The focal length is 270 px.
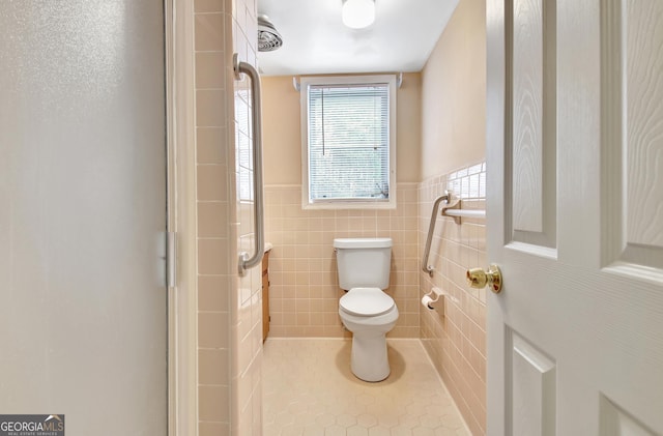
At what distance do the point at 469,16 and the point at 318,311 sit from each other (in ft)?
7.15

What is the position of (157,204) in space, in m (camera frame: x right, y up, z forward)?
(-0.44, 0.03, 0.69)

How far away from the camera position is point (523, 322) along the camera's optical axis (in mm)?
576

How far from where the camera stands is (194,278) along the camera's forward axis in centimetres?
75

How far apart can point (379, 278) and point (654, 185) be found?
1.89 m

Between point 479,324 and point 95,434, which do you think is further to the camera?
point 479,324

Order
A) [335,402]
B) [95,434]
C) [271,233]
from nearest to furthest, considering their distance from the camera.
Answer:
[95,434] → [335,402] → [271,233]

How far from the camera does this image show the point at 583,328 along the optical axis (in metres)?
0.42

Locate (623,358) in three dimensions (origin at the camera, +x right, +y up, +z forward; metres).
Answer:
(0.38, -0.18, 0.36)

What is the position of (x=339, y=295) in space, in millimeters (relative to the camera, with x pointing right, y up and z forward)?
(65, -654, 2312)

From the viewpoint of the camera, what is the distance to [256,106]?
2.65ft

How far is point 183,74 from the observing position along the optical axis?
73 centimetres

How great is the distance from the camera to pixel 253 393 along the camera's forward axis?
3.02 ft

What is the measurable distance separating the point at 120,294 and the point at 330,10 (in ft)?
5.73

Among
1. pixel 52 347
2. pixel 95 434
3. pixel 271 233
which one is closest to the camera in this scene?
pixel 52 347

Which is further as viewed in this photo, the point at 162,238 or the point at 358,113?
the point at 358,113

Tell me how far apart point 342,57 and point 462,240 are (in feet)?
5.20

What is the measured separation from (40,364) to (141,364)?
24 cm

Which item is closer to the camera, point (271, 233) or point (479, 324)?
point (479, 324)

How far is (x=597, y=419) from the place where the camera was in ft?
1.31

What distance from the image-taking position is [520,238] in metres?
0.60

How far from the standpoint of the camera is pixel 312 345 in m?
2.22

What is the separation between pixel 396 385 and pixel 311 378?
0.54m
